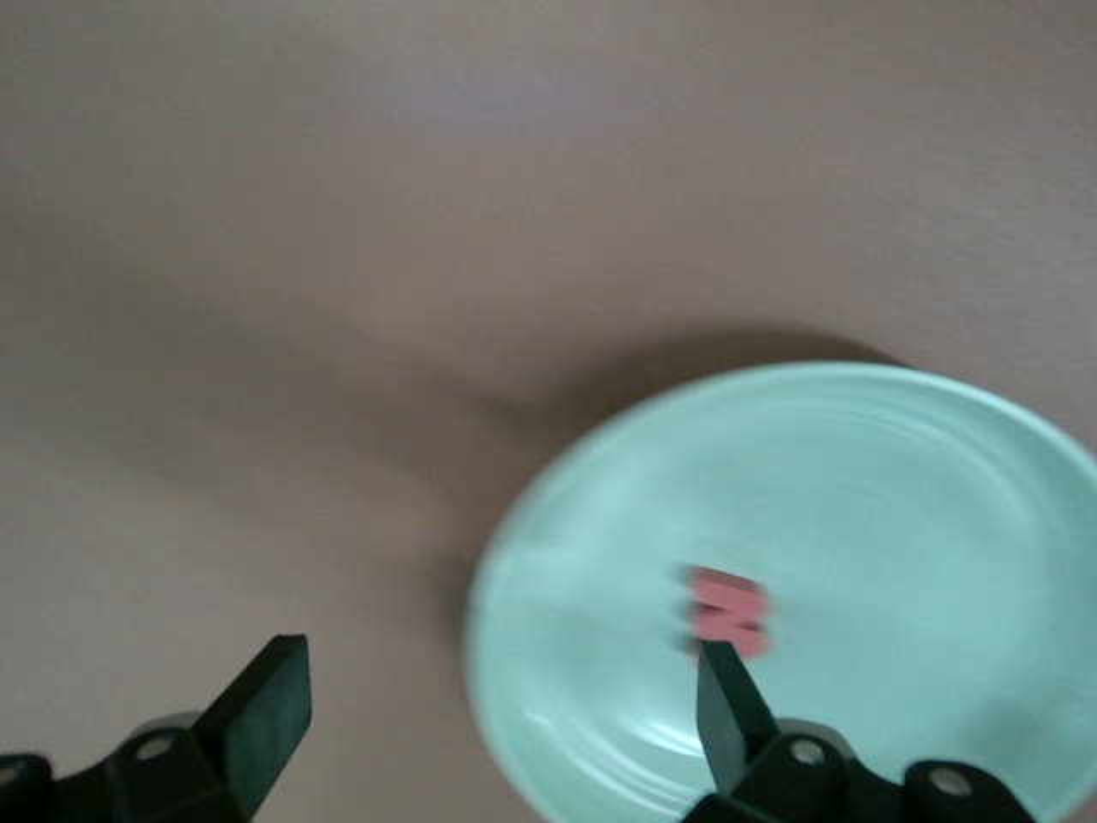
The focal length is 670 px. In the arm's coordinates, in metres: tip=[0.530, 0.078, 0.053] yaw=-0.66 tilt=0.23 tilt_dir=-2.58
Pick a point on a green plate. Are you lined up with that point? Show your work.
Green plate: pixel (566, 566)
Where the gripper would land: (526, 563)
Error right in the image: about 0.012 m
Error up in the image: about -0.004 m
Image right, in the arm's axes = (cos(yaw), sin(yaw)) = (cos(-0.66), sin(-0.66)) = (0.790, -0.613)
Image up, in the arm's axes = (-sin(yaw), cos(yaw)) = (0.613, 0.790)
Move = error right * image right + error up * image up = 0.012 * (0.790, -0.613) + (-0.004) * (0.613, 0.790) = (0.007, -0.011) m
Target = tip + move = (0.530, 0.078) + (0.007, -0.011) = (0.537, 0.067) m
Distance to move = sqrt(0.007^2 + (-0.011)^2) = 0.013 m
Lined up (within 0.02 m)? 0.013 < 0.02, so yes
